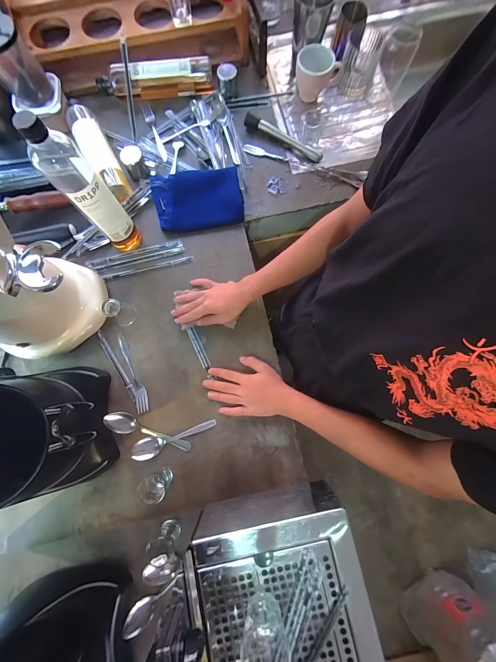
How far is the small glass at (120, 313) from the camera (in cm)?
52.9
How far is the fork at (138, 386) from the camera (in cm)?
52.8
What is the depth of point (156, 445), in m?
0.482
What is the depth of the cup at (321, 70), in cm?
64.0
